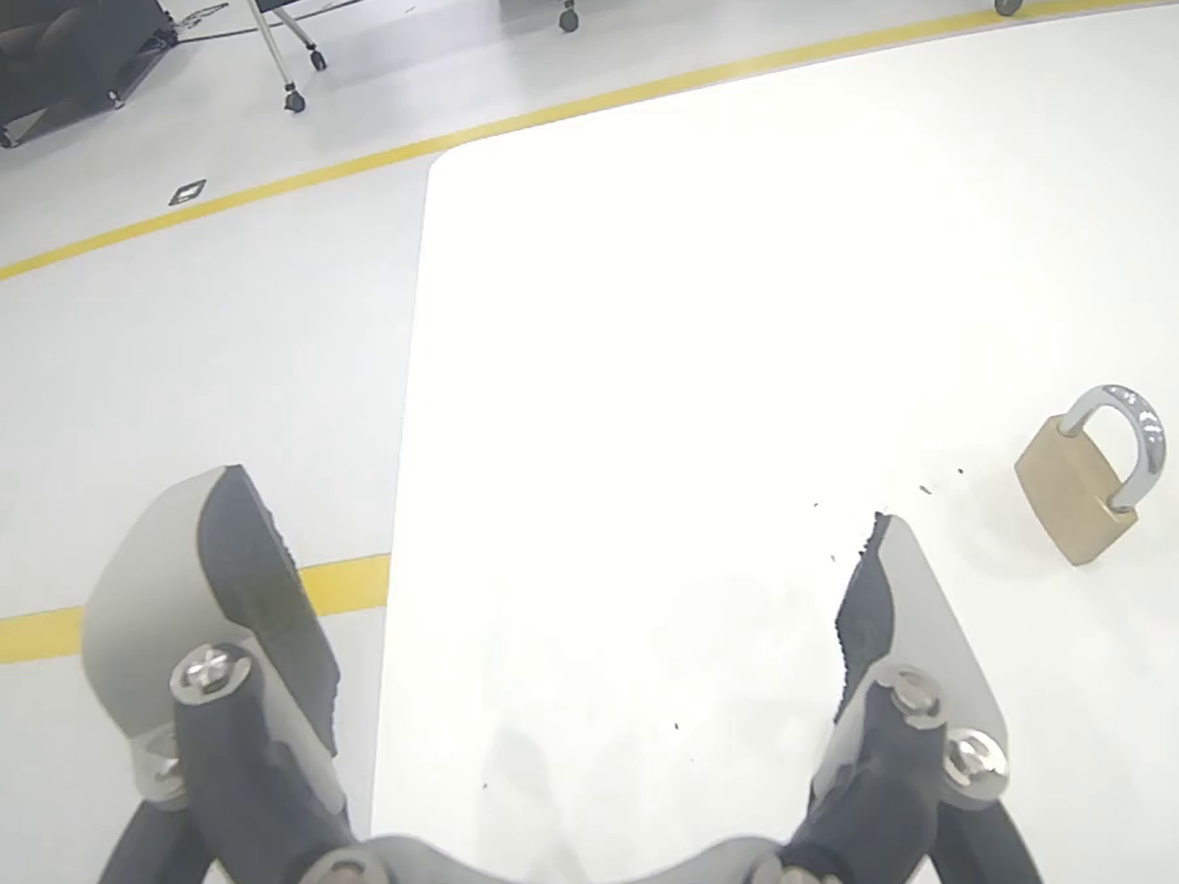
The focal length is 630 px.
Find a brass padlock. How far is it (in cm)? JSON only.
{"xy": [1088, 489], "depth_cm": 21.3}
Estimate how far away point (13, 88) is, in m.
2.887
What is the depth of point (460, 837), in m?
0.205
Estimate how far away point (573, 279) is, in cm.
34.6
